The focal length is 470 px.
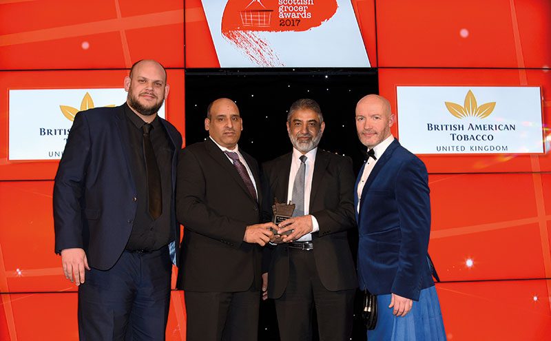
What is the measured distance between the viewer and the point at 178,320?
410cm

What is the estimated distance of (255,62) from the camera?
13.8 feet

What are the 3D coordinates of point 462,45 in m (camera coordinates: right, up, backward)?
(1.76, 1.18, -4.41)

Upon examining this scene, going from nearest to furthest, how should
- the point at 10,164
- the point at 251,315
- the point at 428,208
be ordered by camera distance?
the point at 428,208 → the point at 251,315 → the point at 10,164

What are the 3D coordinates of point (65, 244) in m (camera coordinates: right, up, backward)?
(-1.03, -0.37, -2.31)

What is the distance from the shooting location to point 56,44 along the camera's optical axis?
4219 mm

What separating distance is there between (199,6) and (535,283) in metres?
3.97

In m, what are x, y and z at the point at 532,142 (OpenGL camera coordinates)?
(2.38, 0.26, -4.35)

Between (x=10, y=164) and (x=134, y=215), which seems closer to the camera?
(x=134, y=215)

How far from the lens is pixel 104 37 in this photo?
421 cm

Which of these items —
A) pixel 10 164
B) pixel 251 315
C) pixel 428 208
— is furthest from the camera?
pixel 10 164

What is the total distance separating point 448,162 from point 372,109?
76.2 inches

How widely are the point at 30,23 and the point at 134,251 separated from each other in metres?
2.86

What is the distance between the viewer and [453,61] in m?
4.38

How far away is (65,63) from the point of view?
4.21 m

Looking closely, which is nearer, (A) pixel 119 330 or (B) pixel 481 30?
(A) pixel 119 330

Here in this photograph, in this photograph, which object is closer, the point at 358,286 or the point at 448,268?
the point at 358,286

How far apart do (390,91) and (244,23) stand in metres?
1.46

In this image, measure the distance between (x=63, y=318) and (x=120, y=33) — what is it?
2.56 metres

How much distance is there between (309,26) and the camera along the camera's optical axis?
4266 millimetres

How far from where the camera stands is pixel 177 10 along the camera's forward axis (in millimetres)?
4238

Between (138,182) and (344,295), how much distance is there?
4.64ft

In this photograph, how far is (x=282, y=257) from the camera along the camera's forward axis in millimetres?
2945
